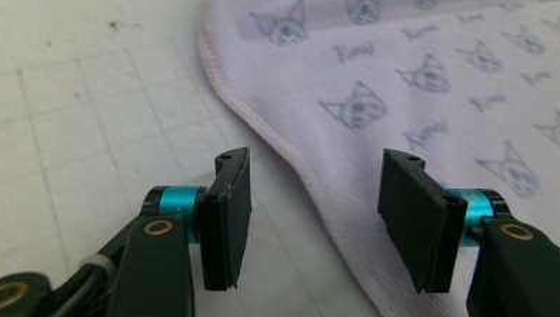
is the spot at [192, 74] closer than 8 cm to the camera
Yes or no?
No
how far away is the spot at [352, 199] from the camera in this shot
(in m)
0.12 m
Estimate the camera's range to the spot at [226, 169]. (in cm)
8 cm
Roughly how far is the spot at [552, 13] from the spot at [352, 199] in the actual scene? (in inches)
11 in
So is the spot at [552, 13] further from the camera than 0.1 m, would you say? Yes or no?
Yes
